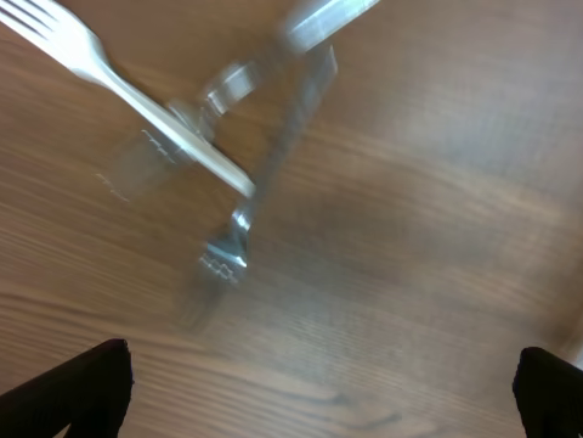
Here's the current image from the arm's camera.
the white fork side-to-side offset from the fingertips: 16.3 cm to the left
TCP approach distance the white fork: 17.8 cm
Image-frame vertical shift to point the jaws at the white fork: Up
